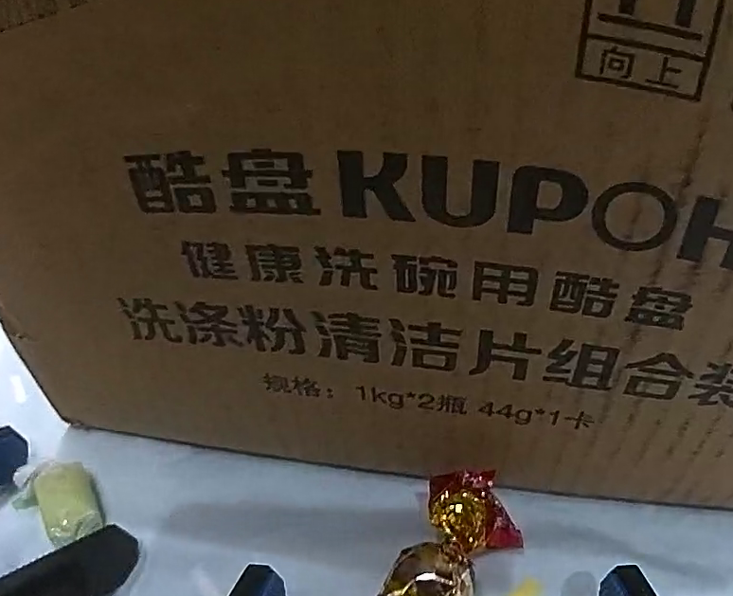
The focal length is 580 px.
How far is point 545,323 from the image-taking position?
0.098 meters

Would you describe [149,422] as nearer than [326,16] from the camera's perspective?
No

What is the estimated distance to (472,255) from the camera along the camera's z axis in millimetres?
92

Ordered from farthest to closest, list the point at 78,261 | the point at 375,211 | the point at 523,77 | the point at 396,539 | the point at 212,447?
the point at 212,447, the point at 396,539, the point at 78,261, the point at 375,211, the point at 523,77

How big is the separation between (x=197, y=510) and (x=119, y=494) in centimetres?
2.6

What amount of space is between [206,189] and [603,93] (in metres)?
0.062

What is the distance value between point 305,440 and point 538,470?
0.058 meters

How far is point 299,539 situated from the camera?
0.136m

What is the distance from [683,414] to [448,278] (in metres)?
0.058

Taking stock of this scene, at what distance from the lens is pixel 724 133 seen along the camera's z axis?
2.61 inches

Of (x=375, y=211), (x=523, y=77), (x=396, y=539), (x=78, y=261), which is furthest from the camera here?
(x=396, y=539)

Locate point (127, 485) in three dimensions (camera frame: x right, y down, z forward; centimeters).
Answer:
(-7.0, 5.0, 15.2)

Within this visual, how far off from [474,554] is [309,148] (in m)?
0.100

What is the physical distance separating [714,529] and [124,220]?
15.6 cm

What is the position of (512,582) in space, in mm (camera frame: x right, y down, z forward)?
(34, 66, 122)

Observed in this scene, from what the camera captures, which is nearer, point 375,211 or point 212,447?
point 375,211

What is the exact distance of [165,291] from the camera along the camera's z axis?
0.114 m

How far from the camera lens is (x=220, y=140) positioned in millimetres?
87

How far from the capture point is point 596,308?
9.3 cm

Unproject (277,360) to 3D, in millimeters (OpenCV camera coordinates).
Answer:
(-19, 13, 121)

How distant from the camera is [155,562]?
0.134 meters

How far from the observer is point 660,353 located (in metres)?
0.096

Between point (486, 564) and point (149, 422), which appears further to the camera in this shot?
point (149, 422)
